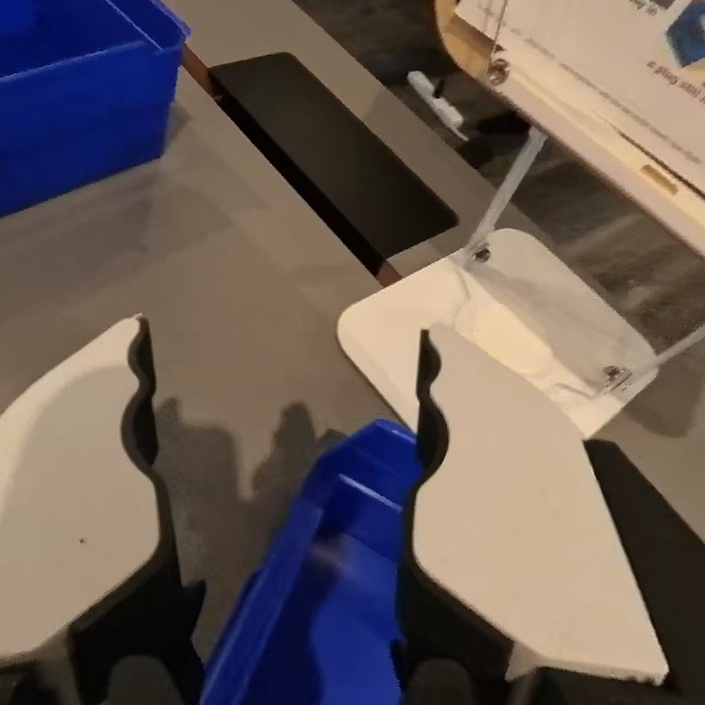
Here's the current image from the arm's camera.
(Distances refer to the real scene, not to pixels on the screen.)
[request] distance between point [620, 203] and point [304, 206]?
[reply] 173.2 cm
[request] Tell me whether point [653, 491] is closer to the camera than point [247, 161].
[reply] Yes
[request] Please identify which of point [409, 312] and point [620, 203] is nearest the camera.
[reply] Point [409, 312]
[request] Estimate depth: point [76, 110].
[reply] 34.0 cm
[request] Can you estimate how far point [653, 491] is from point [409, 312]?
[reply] 34.0 cm
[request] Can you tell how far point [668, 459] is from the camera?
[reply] 42.5 cm
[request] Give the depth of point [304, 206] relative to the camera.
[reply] 45.6 cm
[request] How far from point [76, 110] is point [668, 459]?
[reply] 45.8 cm
